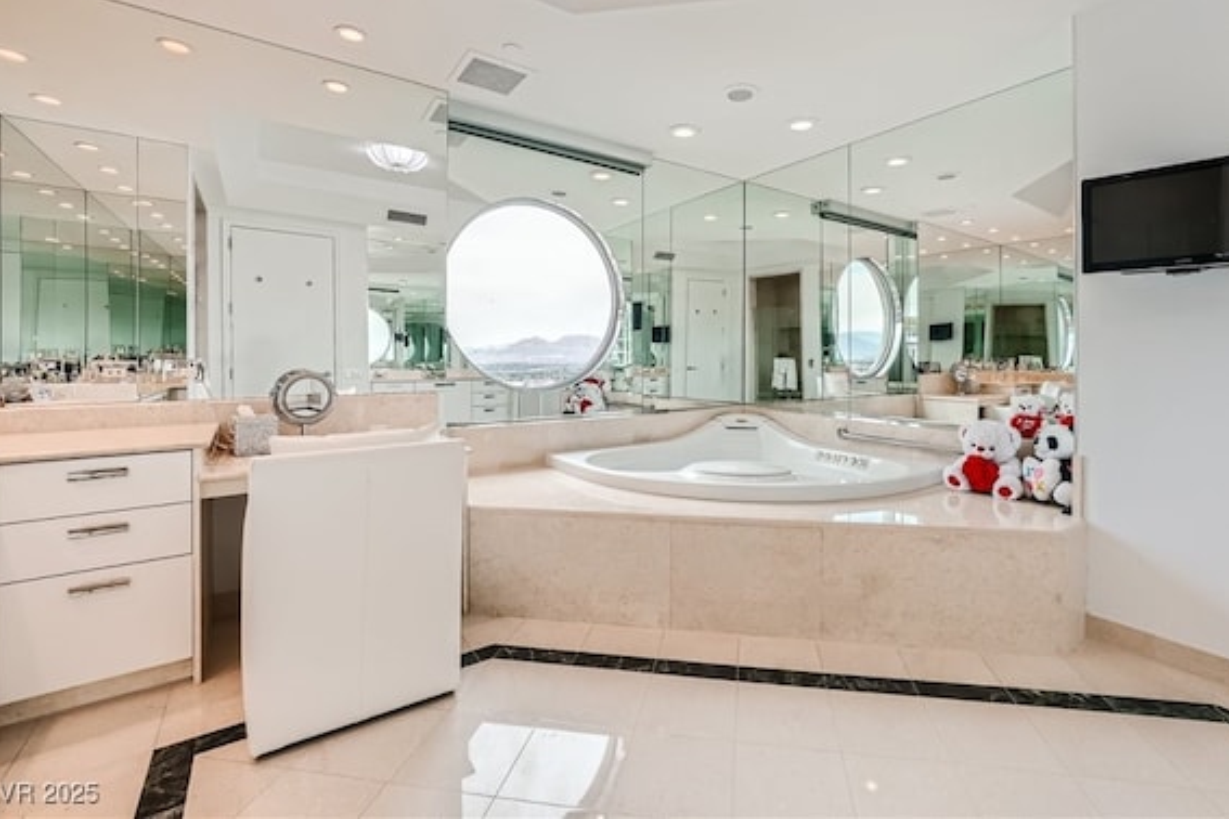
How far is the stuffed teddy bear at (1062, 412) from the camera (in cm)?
257.2
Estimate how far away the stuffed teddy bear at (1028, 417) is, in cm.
274.6
